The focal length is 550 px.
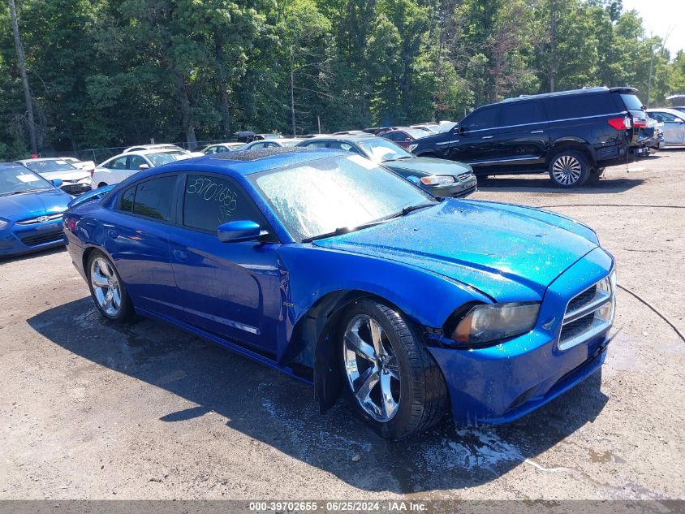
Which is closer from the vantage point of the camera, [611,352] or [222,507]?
[222,507]

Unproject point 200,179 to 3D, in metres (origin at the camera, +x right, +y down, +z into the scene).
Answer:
(-1.14, -0.62, 4.42)

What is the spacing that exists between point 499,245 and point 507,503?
1.43 metres

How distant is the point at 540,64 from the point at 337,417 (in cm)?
5546

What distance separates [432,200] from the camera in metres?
4.57

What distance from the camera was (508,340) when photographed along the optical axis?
2.84 m

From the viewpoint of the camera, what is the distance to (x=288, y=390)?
3.97 metres

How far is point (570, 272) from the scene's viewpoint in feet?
10.4

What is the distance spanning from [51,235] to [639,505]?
9408mm

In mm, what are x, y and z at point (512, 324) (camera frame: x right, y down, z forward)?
(883, 350, 2868)

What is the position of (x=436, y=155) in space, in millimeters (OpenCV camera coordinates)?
(2368, -2563, 13947)

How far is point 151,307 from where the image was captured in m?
4.96

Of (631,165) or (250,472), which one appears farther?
(631,165)

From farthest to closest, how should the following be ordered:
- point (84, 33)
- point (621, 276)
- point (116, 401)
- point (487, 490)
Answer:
point (84, 33) → point (621, 276) → point (116, 401) → point (487, 490)

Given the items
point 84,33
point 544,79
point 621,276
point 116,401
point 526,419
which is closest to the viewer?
point 526,419

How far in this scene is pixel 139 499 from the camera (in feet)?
9.61

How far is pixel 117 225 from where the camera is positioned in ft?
17.0

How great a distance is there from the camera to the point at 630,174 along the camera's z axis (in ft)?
44.9

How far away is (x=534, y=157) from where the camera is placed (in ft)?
40.0

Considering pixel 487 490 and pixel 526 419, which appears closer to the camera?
pixel 487 490

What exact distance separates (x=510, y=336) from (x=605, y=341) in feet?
2.89

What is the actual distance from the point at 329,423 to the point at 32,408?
2272 mm

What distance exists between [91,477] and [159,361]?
4.99ft
